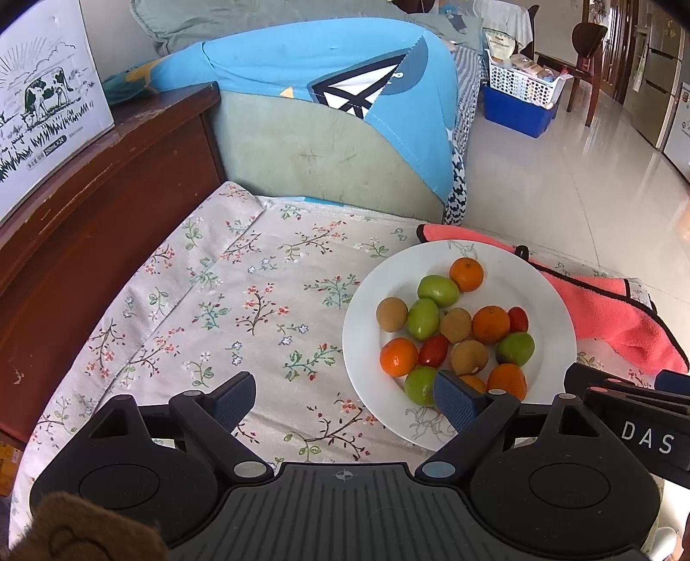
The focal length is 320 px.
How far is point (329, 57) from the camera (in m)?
0.273
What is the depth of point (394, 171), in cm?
36.0
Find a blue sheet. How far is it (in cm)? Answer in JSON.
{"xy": [328, 78], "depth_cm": 29.1}
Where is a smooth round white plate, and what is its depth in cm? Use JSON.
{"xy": [548, 302], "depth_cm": 25.9}
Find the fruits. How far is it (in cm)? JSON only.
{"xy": [457, 328], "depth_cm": 24.9}
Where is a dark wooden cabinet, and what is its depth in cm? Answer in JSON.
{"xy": [86, 207], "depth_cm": 23.2}
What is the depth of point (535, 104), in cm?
118.6
